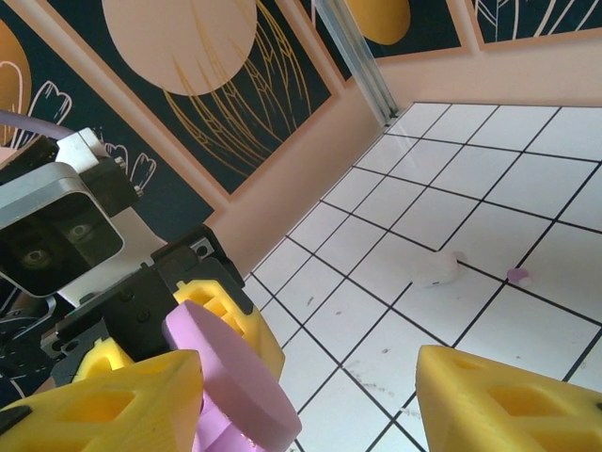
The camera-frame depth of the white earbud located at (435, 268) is 0.476 metres.
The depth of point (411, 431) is 0.379 metres.
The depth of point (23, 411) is 0.063 metres.
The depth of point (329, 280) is 0.591 metres.
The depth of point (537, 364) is 0.354 metres.
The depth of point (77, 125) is 0.587 metres.
